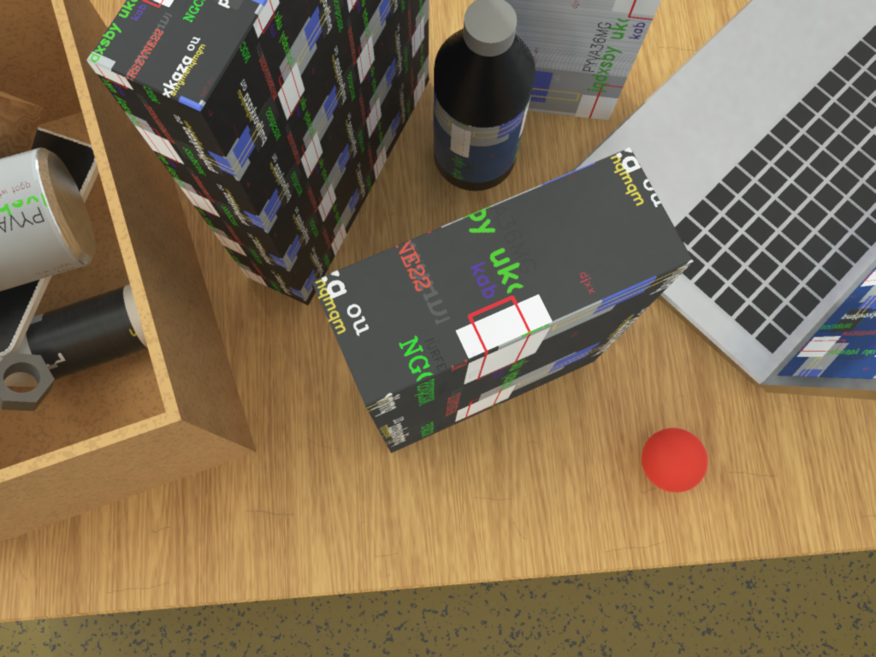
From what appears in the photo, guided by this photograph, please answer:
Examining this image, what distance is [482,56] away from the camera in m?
0.460

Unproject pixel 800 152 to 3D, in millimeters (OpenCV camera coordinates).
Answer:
(272, -132, 594)

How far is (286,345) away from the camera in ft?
1.864

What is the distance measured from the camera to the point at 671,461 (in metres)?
0.509

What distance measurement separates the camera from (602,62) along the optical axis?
0.541m

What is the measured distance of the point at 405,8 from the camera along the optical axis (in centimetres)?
48.5

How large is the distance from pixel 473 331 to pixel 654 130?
0.333 meters

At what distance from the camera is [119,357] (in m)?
0.539

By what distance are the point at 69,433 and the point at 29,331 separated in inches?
3.05

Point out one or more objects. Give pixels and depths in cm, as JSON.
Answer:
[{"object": "bottle", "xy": [481, 97], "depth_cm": 48.0}, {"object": "ball", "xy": [674, 459], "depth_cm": 50.9}]

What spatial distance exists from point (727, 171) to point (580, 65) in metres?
0.141

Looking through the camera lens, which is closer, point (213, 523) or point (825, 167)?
point (213, 523)

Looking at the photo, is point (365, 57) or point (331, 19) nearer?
point (331, 19)

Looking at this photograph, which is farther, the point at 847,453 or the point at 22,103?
the point at 847,453

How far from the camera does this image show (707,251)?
22.61 inches

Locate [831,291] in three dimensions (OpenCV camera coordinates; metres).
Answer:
(0.283, -0.027, 0.569)

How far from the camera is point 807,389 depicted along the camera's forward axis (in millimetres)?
507

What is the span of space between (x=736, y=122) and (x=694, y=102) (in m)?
0.036
